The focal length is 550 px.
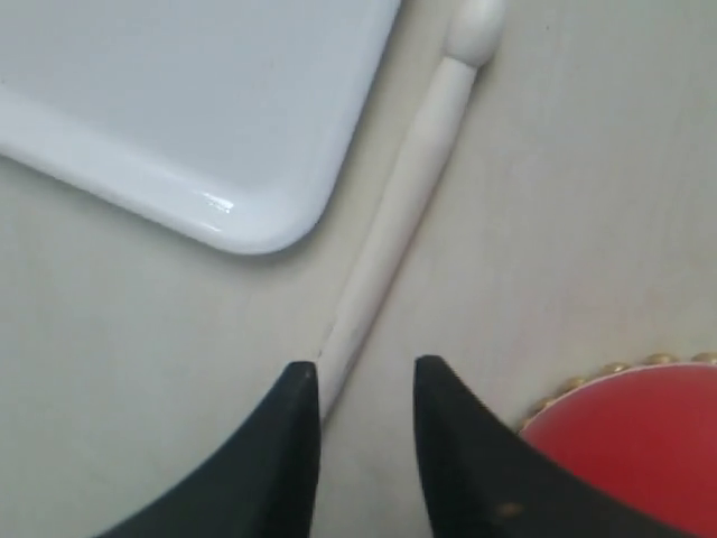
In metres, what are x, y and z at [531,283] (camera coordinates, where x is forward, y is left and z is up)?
(0.179, -0.057, -0.011)

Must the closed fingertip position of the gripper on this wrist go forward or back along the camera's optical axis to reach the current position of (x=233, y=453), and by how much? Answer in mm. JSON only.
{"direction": "back", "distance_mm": 38}

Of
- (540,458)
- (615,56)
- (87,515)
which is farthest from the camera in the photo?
(87,515)

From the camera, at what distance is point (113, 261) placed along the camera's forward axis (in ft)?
0.704

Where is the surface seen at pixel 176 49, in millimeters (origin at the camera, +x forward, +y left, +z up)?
(173, 56, 62)

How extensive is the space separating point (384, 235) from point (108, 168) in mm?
99

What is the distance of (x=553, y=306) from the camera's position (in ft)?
0.592

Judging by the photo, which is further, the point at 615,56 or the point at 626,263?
the point at 626,263

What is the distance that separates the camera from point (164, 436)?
250 mm

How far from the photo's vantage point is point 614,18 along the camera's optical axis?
14.3 cm

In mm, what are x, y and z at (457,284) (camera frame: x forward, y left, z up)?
(185, -34, -12)

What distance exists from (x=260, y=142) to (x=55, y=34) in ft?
0.244

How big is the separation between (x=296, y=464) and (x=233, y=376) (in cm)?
14.3

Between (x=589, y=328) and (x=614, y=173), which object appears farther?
(x=589, y=328)

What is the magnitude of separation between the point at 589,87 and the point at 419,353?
0.103 metres

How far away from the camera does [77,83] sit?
18.5 centimetres

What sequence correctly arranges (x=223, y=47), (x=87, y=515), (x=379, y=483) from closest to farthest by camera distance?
1. (x=223, y=47)
2. (x=379, y=483)
3. (x=87, y=515)

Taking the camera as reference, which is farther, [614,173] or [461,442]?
[614,173]

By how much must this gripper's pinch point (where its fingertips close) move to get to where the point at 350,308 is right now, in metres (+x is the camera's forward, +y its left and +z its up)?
(0.076, 0.004, 0.012)

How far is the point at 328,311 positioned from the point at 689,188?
120mm

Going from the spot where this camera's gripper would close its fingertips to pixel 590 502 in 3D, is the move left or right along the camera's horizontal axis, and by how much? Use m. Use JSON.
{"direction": "right", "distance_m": 0.026}

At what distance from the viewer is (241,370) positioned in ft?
0.733

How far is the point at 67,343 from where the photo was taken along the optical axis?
0.239 metres

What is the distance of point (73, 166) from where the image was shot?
0.195 meters

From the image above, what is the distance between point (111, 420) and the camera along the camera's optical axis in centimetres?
25.3

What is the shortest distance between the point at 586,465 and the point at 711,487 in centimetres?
2.9

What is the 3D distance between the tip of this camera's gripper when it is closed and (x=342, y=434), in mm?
113
